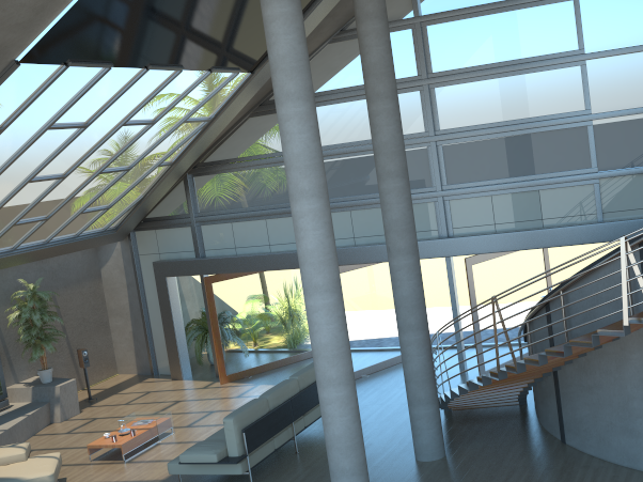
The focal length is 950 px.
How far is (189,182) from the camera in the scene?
17509 mm

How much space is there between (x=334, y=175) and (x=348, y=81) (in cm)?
157

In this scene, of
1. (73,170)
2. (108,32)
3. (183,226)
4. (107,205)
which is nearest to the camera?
(108,32)

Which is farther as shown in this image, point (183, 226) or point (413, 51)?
point (183, 226)

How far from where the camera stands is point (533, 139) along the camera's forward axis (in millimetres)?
14374

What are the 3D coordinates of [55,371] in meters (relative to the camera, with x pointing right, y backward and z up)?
(-4.91, -17.93, -2.42)

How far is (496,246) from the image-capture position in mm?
14523

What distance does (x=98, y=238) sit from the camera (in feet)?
57.7

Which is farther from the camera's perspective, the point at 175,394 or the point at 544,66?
the point at 175,394

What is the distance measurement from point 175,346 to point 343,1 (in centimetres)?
738

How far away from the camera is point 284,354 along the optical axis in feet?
59.1

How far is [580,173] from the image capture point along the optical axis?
46.4 ft

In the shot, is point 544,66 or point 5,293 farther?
point 5,293

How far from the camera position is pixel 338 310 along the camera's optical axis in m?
9.18

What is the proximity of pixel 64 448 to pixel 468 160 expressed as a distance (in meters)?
7.59

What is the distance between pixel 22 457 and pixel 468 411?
599 centimetres

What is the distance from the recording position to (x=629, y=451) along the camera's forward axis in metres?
10.1

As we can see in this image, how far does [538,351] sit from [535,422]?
3.80ft

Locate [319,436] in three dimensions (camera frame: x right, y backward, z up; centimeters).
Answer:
(-2, -1315, -271)

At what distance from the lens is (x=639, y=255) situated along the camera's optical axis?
9.58 m

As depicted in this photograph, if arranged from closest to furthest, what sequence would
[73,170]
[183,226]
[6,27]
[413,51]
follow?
[6,27]
[73,170]
[413,51]
[183,226]

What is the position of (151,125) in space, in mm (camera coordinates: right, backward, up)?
(-2475, -14092, 1683)

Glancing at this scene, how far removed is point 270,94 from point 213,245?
3.07 metres
